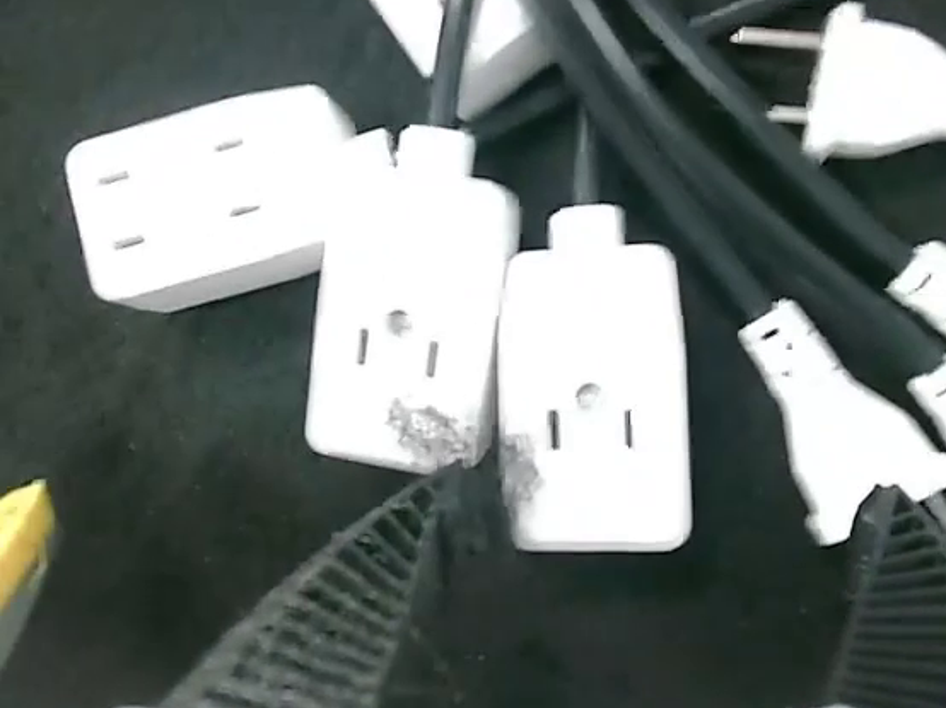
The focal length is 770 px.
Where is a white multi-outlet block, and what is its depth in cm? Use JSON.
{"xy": [205, 193], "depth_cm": 13.2}
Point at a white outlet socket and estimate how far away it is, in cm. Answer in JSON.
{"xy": [588, 398], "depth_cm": 12.3}
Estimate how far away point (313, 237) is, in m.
0.13
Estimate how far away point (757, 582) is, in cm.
13.7
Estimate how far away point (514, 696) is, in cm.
14.4
